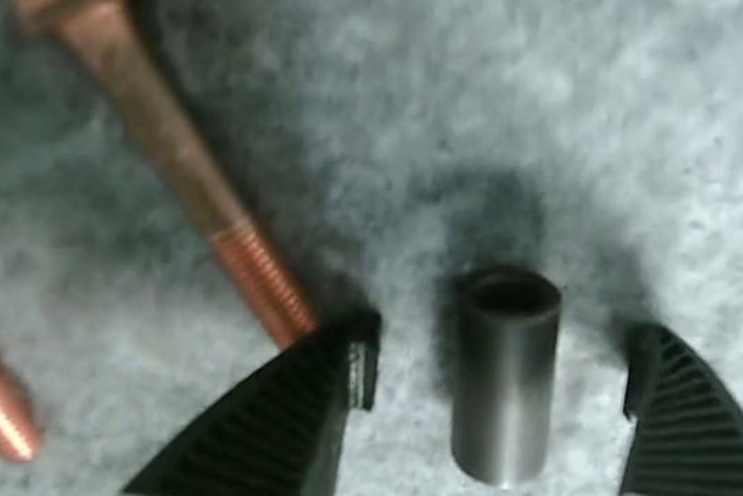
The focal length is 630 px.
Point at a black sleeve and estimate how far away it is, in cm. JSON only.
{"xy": [506, 340], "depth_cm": 10.9}
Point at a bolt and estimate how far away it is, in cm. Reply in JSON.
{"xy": [161, 139], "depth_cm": 10.3}
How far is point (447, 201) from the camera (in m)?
0.12
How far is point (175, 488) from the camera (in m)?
0.08
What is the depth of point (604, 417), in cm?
13.6
